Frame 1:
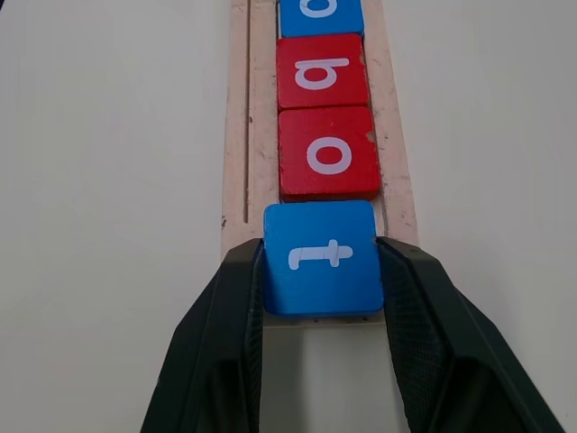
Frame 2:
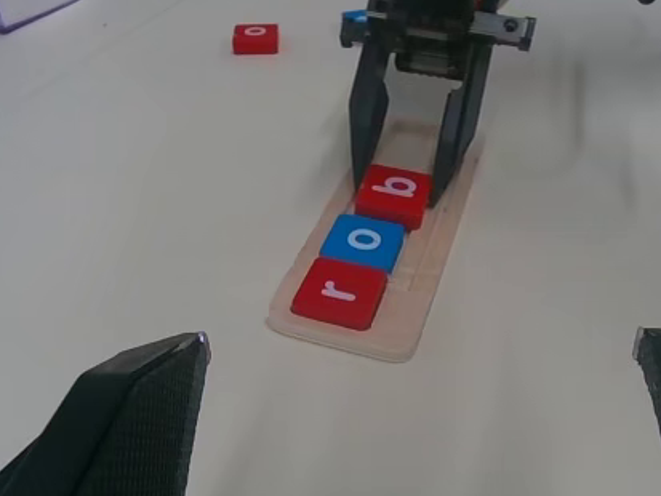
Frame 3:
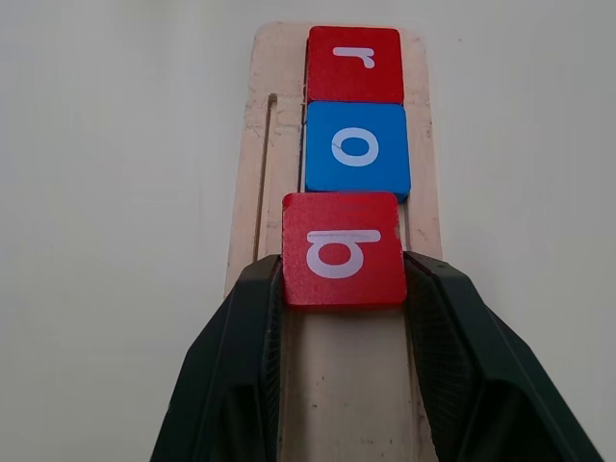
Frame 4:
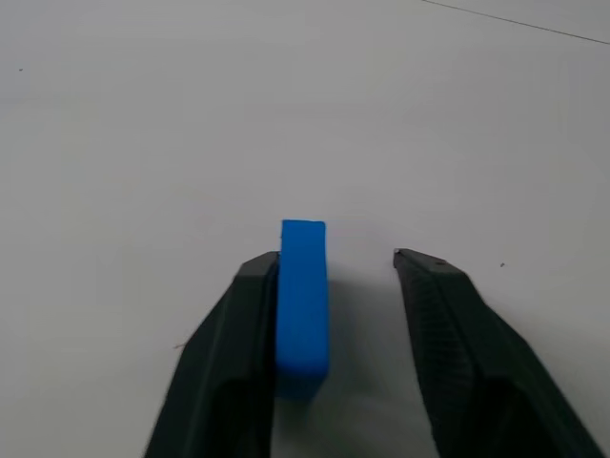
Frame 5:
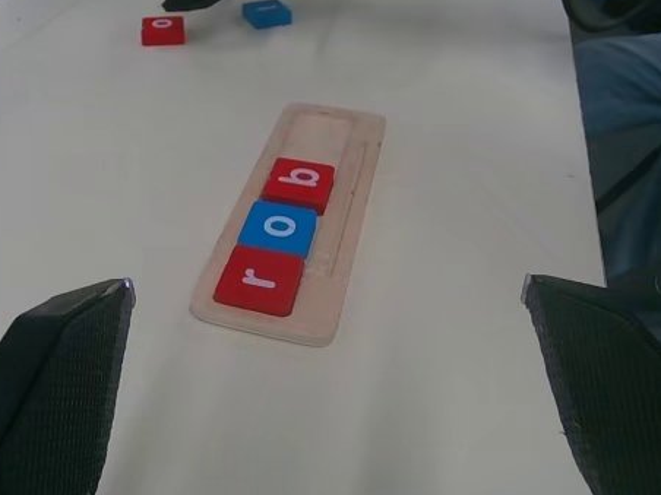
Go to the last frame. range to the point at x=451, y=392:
8 in.
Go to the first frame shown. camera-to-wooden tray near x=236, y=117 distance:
5 in.
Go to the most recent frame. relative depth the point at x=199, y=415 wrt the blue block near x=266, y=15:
-8 in.
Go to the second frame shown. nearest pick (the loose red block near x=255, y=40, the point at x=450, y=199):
The point at x=450, y=199.
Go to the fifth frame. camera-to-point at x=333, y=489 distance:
6 in.
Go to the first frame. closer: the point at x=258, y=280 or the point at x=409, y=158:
The point at x=258, y=280.
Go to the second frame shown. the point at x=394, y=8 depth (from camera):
11 in.
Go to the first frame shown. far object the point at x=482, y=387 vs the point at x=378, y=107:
The point at x=378, y=107.
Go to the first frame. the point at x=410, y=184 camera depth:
5 in.
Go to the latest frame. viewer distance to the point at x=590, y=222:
10 in.
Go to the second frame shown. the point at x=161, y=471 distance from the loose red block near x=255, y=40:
13 in.
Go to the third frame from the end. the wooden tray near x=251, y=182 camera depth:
5 in.
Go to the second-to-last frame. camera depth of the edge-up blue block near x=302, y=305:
3 in.
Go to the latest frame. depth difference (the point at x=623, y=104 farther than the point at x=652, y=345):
36 in.
